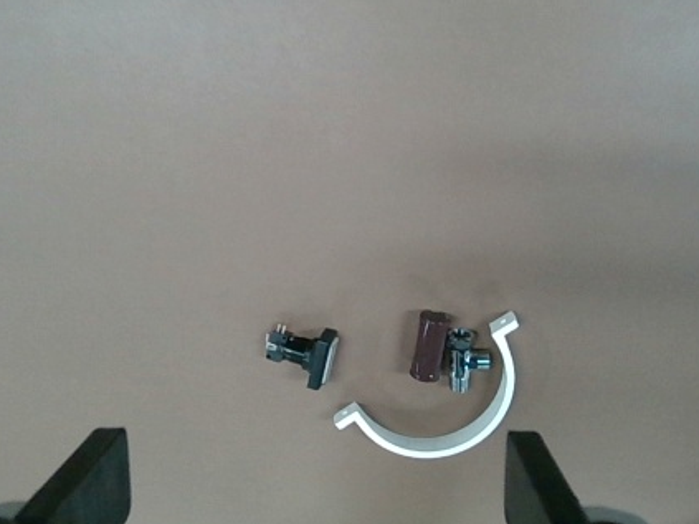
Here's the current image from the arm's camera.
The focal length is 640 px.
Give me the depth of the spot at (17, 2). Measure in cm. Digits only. 54.1
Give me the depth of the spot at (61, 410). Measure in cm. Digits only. 65.2
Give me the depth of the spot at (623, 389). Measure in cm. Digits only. 62.1
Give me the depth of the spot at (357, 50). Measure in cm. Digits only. 54.2
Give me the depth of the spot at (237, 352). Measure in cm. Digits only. 62.7
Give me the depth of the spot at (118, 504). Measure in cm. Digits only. 14.8
